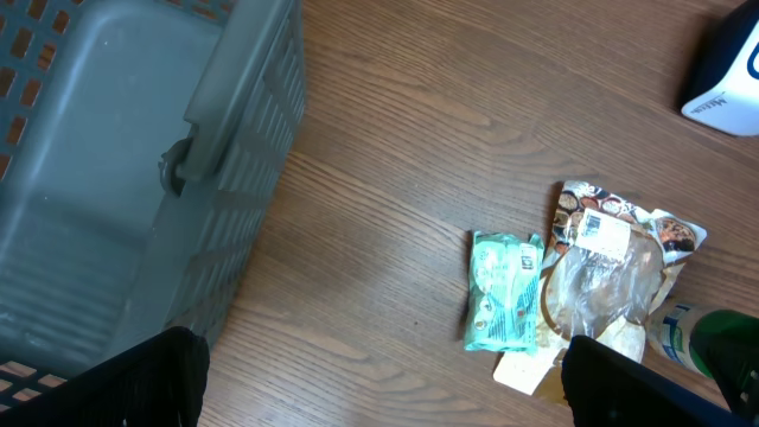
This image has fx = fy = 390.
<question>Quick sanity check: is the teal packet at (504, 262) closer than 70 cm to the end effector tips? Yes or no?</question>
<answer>yes</answer>
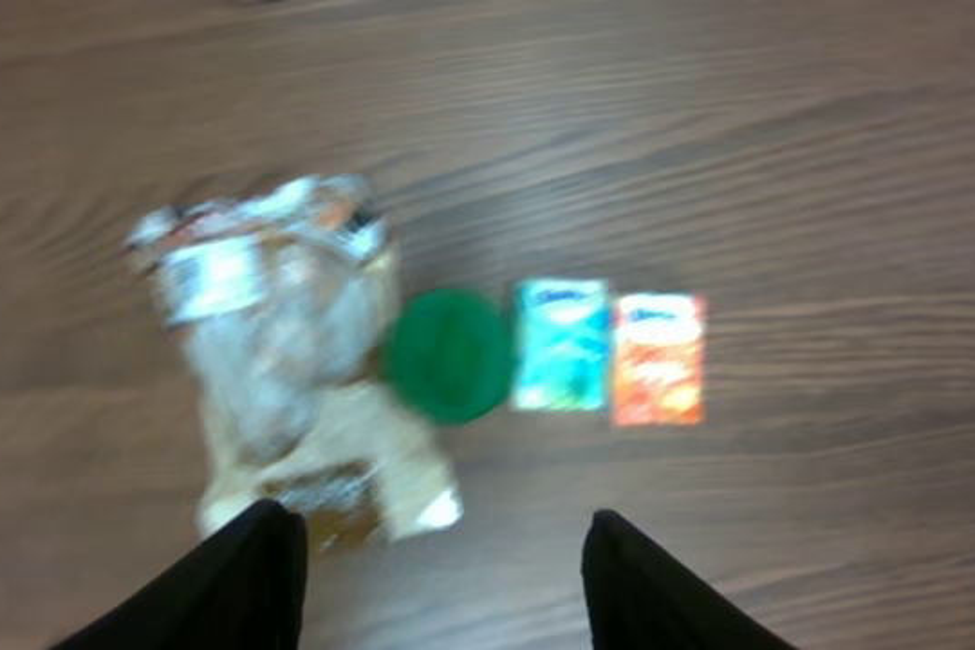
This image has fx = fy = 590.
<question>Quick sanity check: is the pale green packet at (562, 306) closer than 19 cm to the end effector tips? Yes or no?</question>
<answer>no</answer>
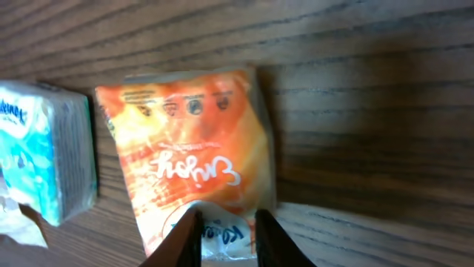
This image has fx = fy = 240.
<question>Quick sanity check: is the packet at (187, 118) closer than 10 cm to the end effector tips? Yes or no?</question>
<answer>yes</answer>
